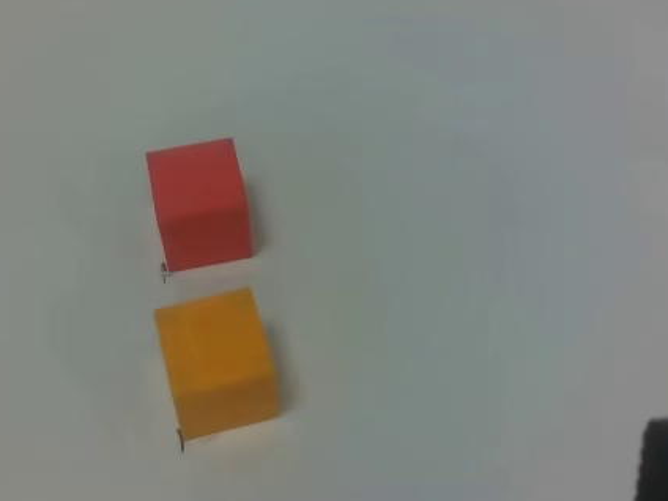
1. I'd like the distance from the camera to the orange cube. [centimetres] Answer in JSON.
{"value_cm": 37.2}
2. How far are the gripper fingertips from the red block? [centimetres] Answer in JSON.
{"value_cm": 31.0}
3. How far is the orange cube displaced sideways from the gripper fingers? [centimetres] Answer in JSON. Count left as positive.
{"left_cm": 1.4}
